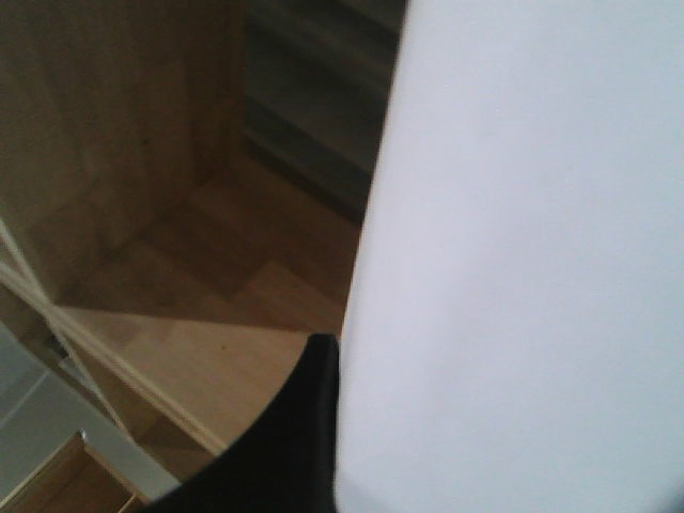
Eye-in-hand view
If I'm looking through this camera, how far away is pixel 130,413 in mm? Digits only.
895
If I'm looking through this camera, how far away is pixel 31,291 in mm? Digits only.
557
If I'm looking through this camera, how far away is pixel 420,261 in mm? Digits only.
65
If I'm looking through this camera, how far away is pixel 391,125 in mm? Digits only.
68
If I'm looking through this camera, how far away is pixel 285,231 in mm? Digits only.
640
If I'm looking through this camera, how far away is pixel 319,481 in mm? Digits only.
64
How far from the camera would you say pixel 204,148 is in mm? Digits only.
610
